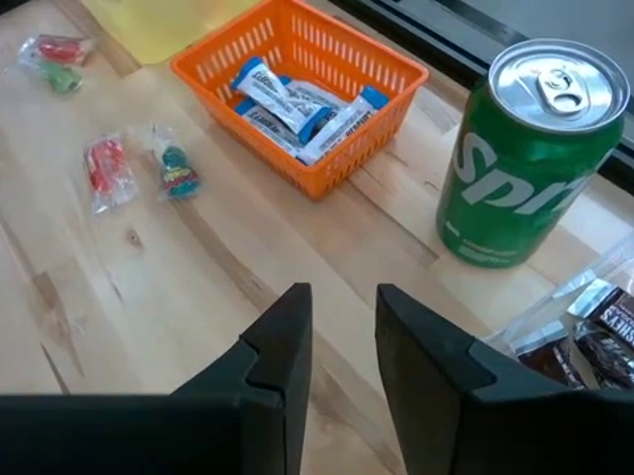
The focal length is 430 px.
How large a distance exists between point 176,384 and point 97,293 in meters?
0.088

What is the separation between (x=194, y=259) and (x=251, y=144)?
9.2 centimetres

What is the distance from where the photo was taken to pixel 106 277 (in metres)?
0.293

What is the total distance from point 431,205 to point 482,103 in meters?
0.119

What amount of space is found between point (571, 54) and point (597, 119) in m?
0.036

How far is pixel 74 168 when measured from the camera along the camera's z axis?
34.5 centimetres

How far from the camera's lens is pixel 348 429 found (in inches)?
9.16

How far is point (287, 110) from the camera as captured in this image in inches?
12.36

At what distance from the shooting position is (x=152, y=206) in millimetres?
319

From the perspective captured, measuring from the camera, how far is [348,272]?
0.278 metres

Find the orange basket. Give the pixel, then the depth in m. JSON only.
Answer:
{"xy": [295, 93], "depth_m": 0.334}

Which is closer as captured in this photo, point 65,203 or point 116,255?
point 116,255

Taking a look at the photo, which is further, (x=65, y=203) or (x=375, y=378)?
(x=65, y=203)

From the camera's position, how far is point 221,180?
0.324 m

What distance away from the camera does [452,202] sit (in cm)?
23.9

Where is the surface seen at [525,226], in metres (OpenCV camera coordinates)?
(0.104, -0.006, 0.215)

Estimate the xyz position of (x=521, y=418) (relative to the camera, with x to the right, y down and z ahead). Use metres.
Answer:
(0.023, 0.020, 0.048)
